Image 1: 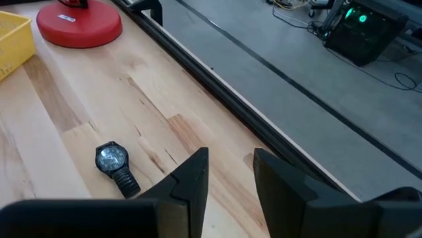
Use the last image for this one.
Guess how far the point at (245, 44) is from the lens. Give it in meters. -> about 2.17 m
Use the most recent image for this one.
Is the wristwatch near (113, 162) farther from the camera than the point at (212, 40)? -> nope
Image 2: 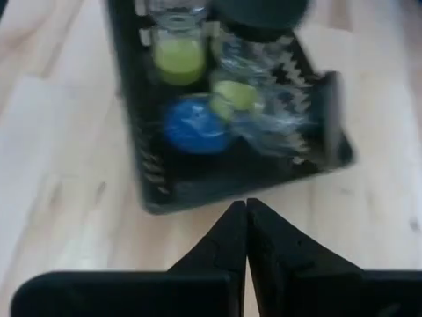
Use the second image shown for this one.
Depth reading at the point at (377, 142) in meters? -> about 0.22 m
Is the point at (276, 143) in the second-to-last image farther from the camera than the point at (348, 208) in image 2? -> yep
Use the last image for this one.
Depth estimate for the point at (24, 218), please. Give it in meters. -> about 0.18 m
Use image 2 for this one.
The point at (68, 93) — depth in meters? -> about 0.21 m
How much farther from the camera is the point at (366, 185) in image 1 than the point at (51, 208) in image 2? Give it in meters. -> 1.16 m
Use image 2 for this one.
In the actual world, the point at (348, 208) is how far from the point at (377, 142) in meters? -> about 0.06 m
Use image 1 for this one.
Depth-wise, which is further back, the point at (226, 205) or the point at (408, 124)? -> the point at (408, 124)
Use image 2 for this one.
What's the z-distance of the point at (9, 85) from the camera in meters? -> about 0.21 m
